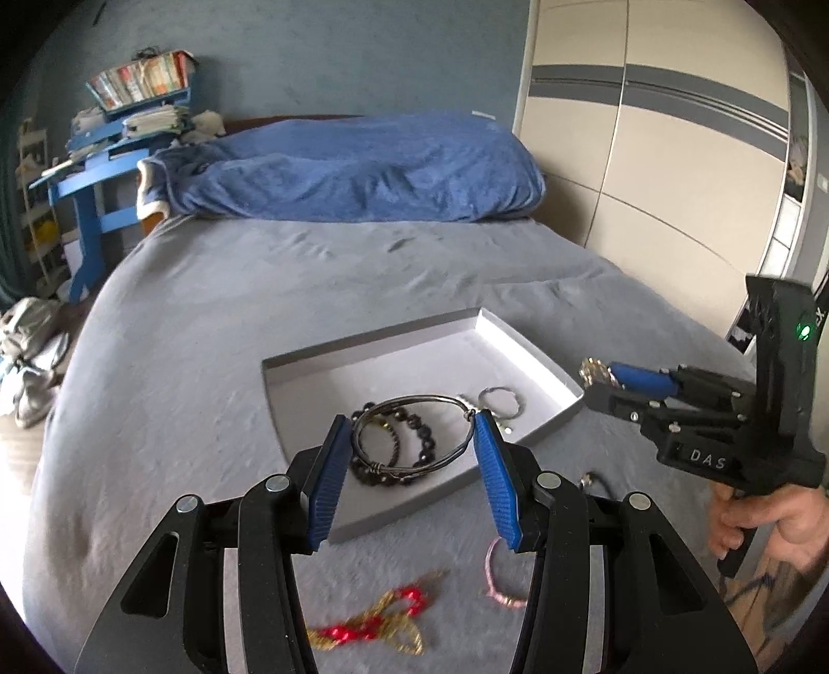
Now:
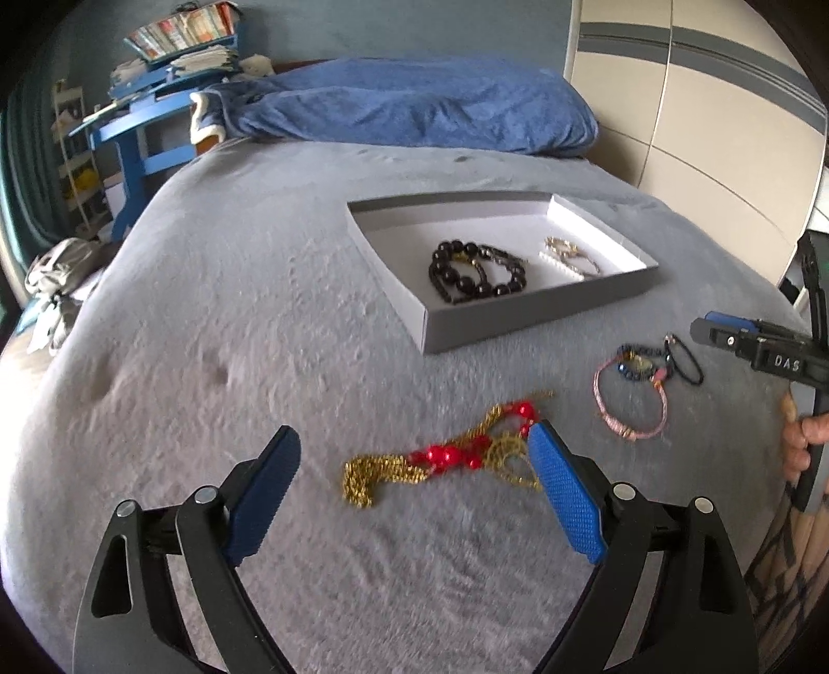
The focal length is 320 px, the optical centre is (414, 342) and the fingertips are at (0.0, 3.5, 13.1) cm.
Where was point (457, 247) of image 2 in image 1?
[370, 411]
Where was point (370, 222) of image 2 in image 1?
[288, 373]
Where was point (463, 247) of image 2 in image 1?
[377, 410]
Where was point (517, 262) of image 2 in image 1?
[428, 433]
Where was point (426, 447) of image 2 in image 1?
[333, 624]
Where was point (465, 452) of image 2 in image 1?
[360, 631]
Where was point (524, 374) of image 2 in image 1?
[419, 556]
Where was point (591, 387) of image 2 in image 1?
[483, 561]
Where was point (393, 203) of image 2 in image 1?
[309, 353]
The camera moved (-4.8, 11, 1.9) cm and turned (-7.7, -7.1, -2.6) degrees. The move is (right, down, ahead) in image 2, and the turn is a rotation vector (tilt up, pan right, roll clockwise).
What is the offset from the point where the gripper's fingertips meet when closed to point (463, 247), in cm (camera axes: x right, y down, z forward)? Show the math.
Same point in image 1: (377, 410)
Lens distortion: small
With the camera's turn undone = (377, 410) rotated by (7.7, 7.1, 2.6) degrees = (415, 365)
Shift in y = 365 - 247 = 118 px
Pixels from centre = 365 - 342 = 23 px
Depth = (focal length * move down - pixels from centre * move ahead) / shift = (320 * 11 - 23 * 1.9) / 118 = (3520 - 43.7) / 118 = 3476.3 / 118 = 29.5 cm
Right of the camera ~ 4.7 cm
Down from the camera ~ -9.1 cm
From the fingertips = (right, down, depth) - fingertips = (4.7, -9.1, 29.5) - (0.0, 3.5, 13.1) = (4.7, -12.6, 16.4) cm
If I closed now, would that point be between the fingertips? no
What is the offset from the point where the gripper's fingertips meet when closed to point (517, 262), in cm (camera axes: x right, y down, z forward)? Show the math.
Same point in image 1: (428, 433)
Lens distortion: small
With the camera's turn undone = (428, 433) rotated by (7.7, 7.1, 2.6) degrees = (464, 390)
Shift in y = 390 - 262 = 128 px
Pixels from centre = 390 - 342 = 48 px
Depth = (focal length * move down - pixels from centre * move ahead) / shift = (320 * 11 - 48 * 1.9) / 128 = (3520 - 91.2) / 128 = 3428.8 / 128 = 26.8 cm
Right of the camera ~ 9.2 cm
Down from the camera ~ -7.1 cm
From the fingertips = (right, down, depth) - fingertips = (9.2, -7.1, 26.8) - (0.0, 3.5, 13.1) = (9.2, -10.6, 13.7) cm
If I closed now, would that point be between the fingertips? no
